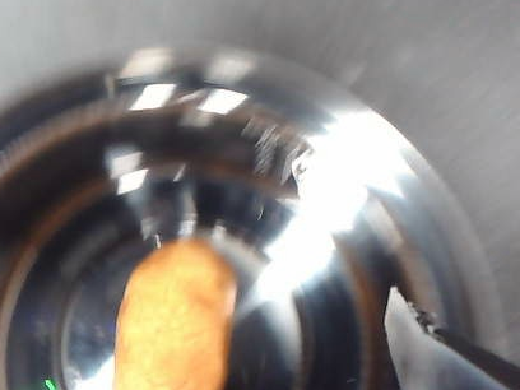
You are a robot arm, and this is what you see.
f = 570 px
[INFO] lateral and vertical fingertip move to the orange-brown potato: left by 0.008 meters / down by 0.066 meters
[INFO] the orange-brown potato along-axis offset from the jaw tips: 0.091 meters
